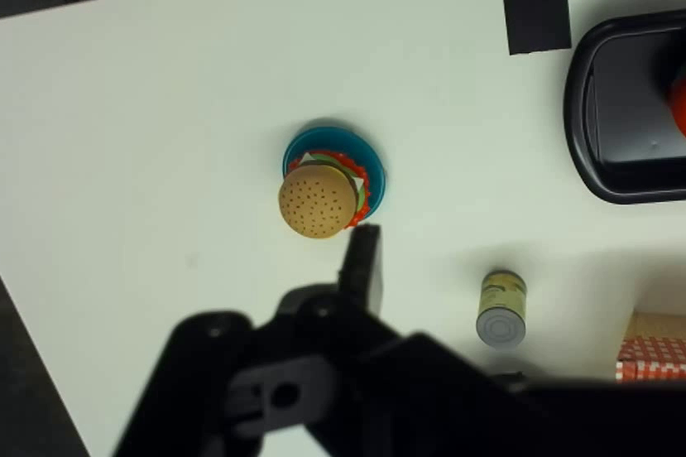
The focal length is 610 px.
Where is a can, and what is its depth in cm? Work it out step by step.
Pixel: (501, 305)
Endpoints: (500, 348), (501, 271)
Size in pixels = sqrt((501 - 500)^2 + (348 - 271)^2) = 77 px
Real size ≈ 7.1 cm
Depth = focal length * real size / size in pixels = 610 * 7.1 / 77 = 56.2 cm
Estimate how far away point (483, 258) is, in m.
0.580
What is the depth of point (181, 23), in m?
0.541
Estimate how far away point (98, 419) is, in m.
0.756
